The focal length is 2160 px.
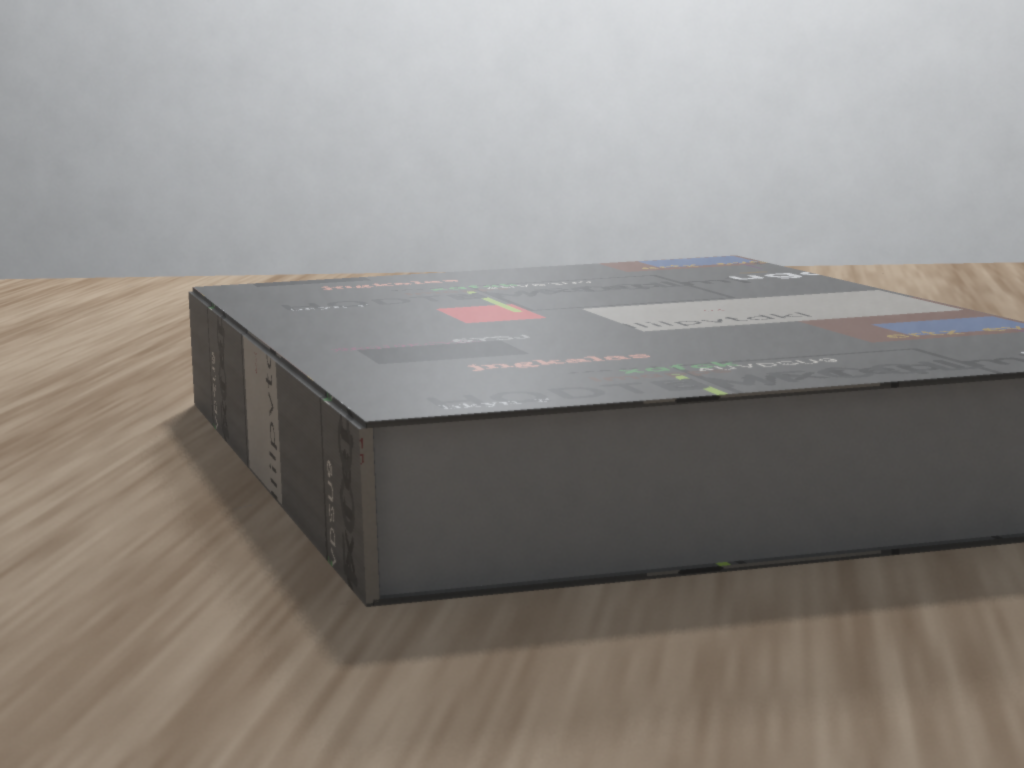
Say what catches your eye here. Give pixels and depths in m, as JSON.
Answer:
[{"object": "book", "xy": [612, 421], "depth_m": 0.320}]

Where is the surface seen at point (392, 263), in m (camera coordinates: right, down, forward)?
(-0.164, -0.165, 2.965)

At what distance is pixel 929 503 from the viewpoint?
0.34m

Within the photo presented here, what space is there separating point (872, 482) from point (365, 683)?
0.318 feet

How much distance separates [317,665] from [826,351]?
0.12 m

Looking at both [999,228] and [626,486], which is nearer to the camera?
[626,486]

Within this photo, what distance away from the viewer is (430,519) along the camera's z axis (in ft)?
1.03

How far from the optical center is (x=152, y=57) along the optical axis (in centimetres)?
298.9

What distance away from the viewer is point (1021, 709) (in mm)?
256

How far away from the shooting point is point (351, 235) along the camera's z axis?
9.746 feet

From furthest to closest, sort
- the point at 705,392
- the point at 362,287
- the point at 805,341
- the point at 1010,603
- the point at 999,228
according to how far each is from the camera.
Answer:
1. the point at 999,228
2. the point at 362,287
3. the point at 805,341
4. the point at 705,392
5. the point at 1010,603

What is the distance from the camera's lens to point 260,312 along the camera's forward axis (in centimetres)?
44.1

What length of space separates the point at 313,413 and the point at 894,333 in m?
0.11

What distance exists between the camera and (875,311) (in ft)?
1.35

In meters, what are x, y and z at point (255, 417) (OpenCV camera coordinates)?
(-0.048, 0.006, 0.405)

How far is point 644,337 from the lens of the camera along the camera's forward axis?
0.39m

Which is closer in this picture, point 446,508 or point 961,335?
point 446,508

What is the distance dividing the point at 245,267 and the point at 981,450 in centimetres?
271.4
